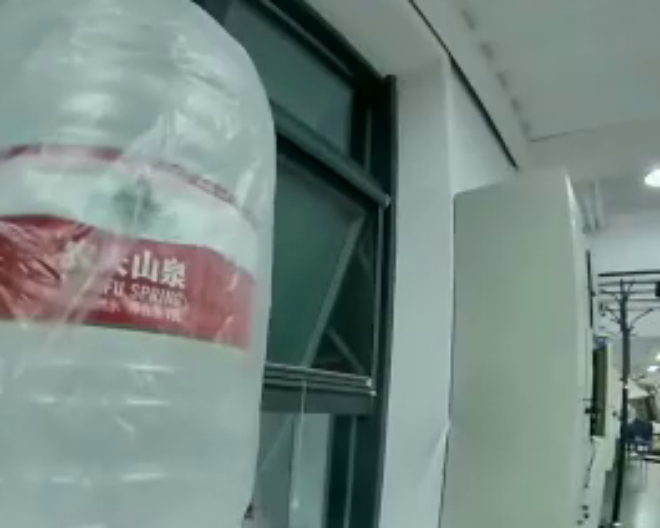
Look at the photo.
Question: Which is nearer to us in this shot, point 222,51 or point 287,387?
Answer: point 222,51

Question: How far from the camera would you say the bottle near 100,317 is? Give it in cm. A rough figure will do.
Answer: 17

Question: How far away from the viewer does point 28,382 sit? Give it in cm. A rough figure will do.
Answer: 14

